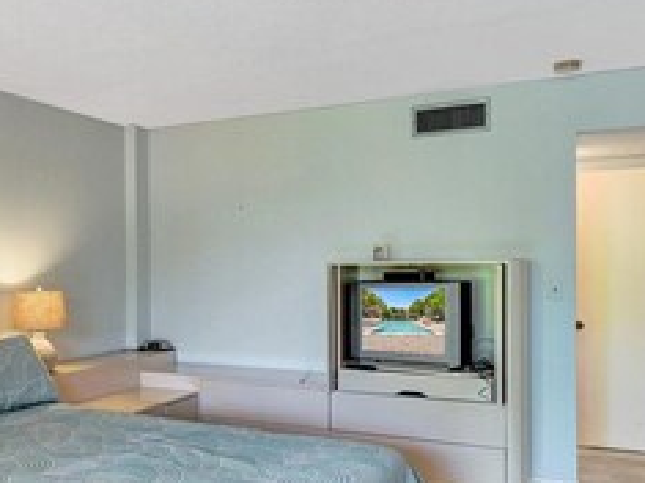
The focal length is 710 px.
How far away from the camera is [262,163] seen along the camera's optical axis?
5.37 metres

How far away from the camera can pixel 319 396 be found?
4.63m

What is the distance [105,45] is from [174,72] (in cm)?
64

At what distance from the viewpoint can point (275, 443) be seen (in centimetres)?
296

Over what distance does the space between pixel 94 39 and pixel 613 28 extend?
2.46m

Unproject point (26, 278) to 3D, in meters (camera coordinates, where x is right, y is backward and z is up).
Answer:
(-1.91, -4.24, -0.23)

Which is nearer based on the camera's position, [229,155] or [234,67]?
[234,67]

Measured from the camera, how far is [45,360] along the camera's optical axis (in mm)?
4019

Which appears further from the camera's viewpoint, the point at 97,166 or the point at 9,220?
the point at 97,166

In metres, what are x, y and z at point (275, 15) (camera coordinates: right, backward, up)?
(-0.25, -3.28, 1.00)

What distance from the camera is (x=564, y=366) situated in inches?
189

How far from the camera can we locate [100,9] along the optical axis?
2.99 m

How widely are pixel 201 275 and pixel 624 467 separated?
3115mm

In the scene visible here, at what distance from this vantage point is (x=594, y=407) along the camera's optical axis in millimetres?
5892

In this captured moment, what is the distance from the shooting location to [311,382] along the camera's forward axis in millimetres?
4798

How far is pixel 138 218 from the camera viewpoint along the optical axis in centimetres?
553

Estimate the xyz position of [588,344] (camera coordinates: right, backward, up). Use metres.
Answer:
(1.81, -5.91, -0.78)

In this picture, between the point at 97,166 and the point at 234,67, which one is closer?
the point at 234,67

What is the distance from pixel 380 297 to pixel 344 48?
1.66 metres

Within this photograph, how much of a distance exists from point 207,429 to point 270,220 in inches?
96.6

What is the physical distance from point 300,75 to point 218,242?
1.59m
